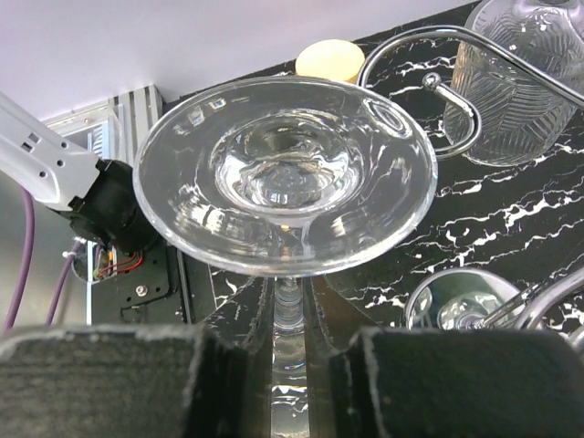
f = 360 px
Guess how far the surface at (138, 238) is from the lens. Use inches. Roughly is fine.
Roughly 18 inches.
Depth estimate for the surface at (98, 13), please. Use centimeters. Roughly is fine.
About 53 centimeters from the camera.
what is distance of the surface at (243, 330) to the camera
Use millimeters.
I'd estimate 77 millimeters.
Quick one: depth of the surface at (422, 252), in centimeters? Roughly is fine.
The surface at (422, 252) sits about 44 centimeters away.
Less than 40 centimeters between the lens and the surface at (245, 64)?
no
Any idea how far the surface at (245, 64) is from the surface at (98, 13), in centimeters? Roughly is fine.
Roughly 24 centimeters.
